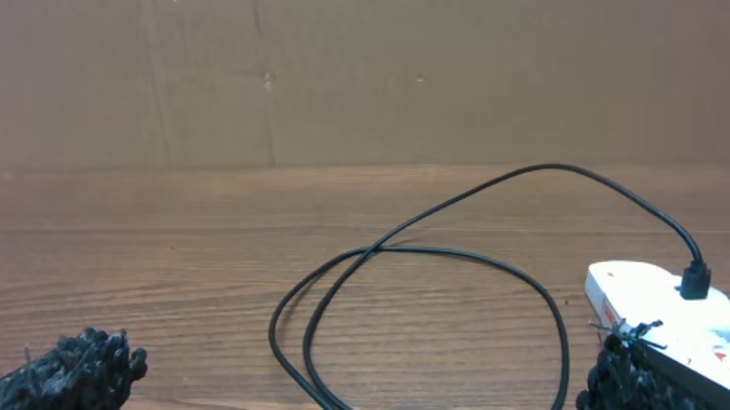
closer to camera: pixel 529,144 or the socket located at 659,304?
socket located at 659,304
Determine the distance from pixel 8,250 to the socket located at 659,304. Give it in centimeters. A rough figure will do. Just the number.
58
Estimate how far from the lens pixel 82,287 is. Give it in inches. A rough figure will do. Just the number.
17
